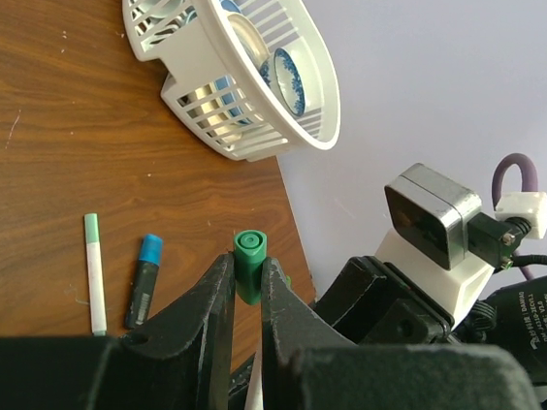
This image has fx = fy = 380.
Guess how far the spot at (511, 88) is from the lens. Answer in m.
Around 0.646 m.

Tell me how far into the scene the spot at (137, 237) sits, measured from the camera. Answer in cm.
Around 43.5 cm.

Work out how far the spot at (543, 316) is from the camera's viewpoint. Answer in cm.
Around 20.8 cm.

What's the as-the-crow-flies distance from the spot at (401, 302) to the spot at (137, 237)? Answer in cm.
Around 33.5 cm.

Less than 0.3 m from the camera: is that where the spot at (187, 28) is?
No.

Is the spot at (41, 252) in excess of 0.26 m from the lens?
Yes.

